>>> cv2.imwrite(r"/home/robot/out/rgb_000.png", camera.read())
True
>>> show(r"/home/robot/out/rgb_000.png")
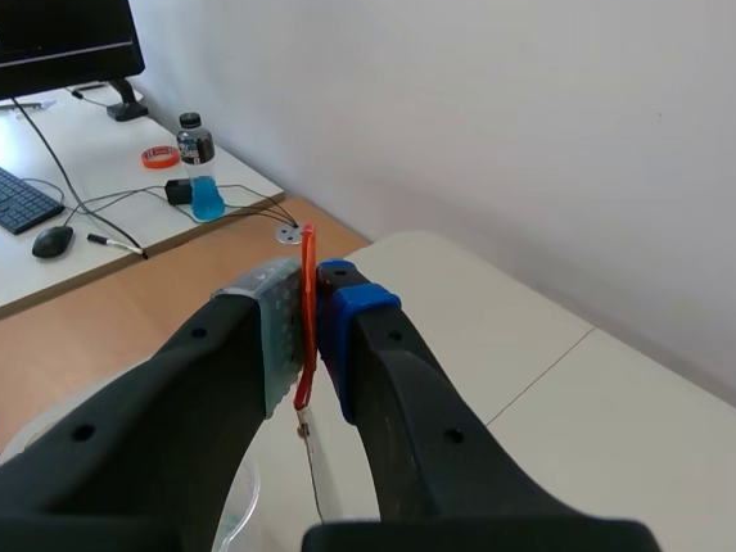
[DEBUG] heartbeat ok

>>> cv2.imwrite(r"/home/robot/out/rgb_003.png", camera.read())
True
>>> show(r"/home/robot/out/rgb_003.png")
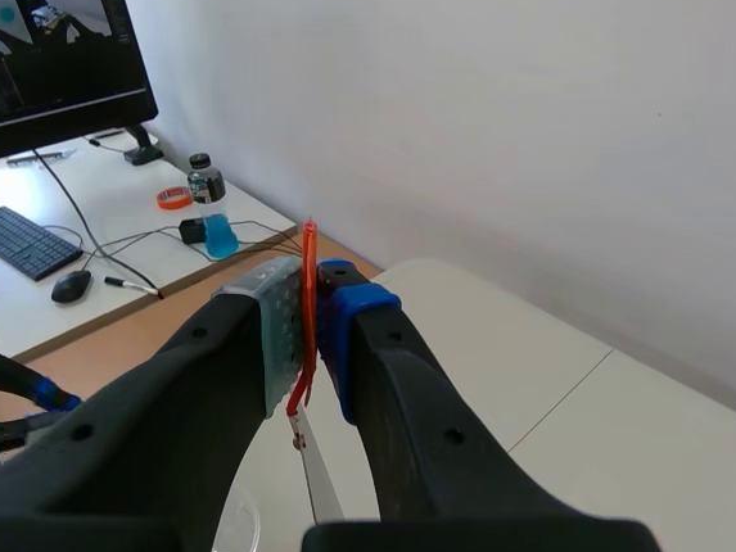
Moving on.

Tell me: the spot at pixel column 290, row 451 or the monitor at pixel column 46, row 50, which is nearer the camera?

The spot at pixel column 290, row 451 is nearer the lens.

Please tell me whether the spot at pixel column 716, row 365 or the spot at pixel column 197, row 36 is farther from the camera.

That's the spot at pixel column 197, row 36.

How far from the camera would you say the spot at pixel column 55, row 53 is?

Around 1146 millimeters.

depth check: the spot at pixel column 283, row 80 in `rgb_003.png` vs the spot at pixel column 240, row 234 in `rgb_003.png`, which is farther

The spot at pixel column 240, row 234 in `rgb_003.png` sits farther back.

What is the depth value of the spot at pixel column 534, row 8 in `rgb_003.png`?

Somewhere near 581 millimeters.

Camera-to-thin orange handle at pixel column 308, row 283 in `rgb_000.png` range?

121 millimeters from the camera.

